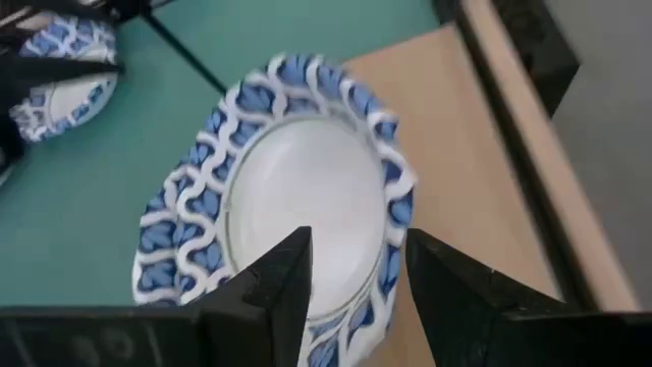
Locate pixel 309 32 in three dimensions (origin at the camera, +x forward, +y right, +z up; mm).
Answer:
(363, -24, 168)

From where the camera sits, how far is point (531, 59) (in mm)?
548

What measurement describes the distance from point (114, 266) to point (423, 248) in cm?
37.4

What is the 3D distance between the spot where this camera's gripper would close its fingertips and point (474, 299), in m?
0.049

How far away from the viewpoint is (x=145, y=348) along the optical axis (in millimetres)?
35

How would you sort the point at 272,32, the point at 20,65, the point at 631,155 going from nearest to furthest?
the point at 20,65 < the point at 272,32 < the point at 631,155

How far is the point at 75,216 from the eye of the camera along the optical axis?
1.288ft

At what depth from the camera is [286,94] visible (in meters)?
0.206

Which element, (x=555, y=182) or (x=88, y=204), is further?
(x=88, y=204)

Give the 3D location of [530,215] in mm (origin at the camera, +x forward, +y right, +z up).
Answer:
(201, 122, -19)

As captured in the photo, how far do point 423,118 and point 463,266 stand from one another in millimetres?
184

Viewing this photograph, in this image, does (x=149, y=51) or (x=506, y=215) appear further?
(x=149, y=51)

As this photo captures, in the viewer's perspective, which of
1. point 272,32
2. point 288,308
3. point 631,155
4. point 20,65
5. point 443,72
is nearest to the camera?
point 288,308

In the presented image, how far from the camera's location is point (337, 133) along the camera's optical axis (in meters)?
0.204

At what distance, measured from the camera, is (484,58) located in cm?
26.0

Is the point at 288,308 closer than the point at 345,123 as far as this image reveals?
Yes

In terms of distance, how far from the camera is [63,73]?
194 mm

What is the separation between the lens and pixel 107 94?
412mm

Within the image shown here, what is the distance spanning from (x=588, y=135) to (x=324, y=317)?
1231 mm

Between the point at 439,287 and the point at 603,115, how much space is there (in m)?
1.320

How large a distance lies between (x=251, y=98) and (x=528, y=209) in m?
0.188

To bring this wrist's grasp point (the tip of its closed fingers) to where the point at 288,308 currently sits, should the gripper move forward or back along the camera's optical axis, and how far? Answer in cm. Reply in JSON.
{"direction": "back", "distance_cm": 3.8}

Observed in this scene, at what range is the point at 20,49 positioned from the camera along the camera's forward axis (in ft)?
1.542

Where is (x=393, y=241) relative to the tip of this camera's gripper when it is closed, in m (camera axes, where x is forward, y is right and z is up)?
(0.034, 0.017, -0.006)

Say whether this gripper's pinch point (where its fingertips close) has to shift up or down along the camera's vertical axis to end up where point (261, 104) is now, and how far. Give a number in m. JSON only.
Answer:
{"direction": "up", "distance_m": 0.071}

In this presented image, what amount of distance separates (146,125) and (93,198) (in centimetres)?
10.7

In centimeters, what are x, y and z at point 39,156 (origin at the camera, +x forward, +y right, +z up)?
(45.1, -40.4, 3.8)
